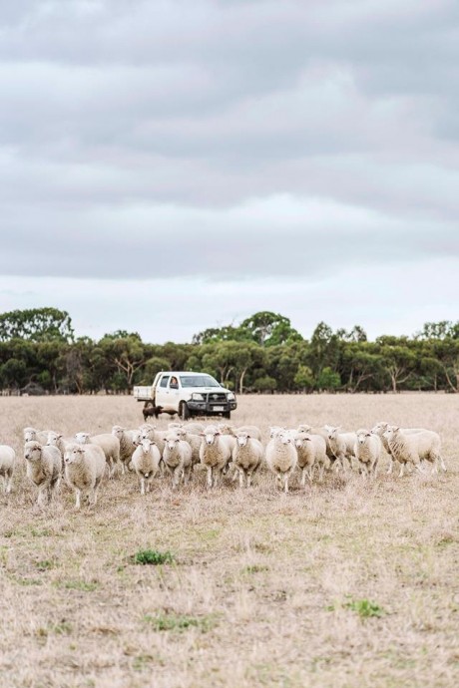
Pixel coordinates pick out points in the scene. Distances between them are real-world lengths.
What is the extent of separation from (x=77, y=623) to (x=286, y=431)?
954 cm

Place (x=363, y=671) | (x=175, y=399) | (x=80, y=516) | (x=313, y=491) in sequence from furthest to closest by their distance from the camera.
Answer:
(x=175, y=399) → (x=313, y=491) → (x=80, y=516) → (x=363, y=671)

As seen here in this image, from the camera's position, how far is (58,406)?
51.9 meters

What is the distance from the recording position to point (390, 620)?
697 cm

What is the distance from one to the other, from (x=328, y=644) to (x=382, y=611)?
0.96m

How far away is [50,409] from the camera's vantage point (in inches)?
1836

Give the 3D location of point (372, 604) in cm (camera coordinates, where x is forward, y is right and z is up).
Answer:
(729, 135, -247)

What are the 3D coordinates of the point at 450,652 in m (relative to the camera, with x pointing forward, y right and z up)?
(6.21, 1.78, -2.49)

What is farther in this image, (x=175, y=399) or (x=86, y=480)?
(x=175, y=399)

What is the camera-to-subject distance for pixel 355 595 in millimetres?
7719

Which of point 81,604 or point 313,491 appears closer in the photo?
point 81,604

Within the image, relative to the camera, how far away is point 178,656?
20.4 feet

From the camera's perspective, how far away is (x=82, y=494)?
1402 centimetres

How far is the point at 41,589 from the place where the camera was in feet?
26.8

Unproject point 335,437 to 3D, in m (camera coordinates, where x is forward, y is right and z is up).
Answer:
(17.36, 2.40, -2.10)

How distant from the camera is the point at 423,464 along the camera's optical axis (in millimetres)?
17297

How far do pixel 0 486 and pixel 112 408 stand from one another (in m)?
33.1

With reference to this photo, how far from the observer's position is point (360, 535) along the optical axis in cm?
1055

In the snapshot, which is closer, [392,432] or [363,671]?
[363,671]

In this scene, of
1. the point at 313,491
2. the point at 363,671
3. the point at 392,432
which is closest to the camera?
the point at 363,671

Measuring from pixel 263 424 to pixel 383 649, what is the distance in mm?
24381

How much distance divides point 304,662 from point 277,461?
29.5 feet

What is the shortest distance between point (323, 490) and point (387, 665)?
28.7ft
